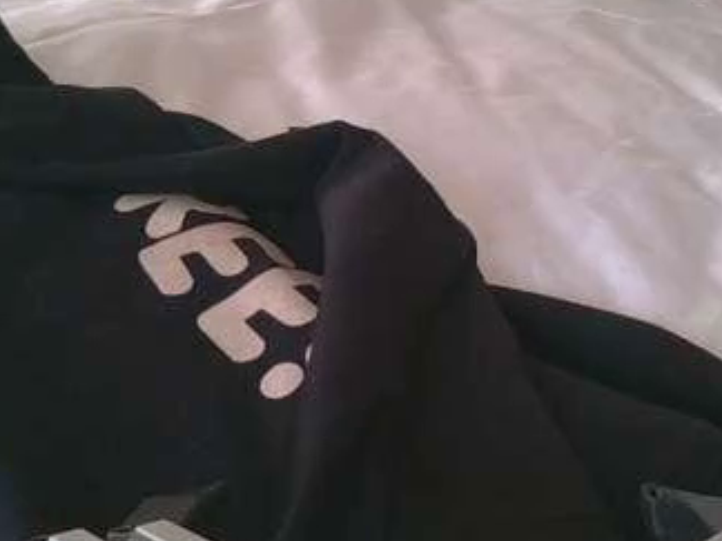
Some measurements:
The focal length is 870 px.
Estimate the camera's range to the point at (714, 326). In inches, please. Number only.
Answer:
13.6
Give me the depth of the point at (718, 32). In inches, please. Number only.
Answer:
37.6
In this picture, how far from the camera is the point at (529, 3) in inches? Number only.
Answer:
35.5
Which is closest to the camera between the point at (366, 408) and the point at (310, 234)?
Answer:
point at (366, 408)
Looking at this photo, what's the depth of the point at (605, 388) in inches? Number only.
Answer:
11.0
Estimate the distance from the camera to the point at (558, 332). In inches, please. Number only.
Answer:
12.1
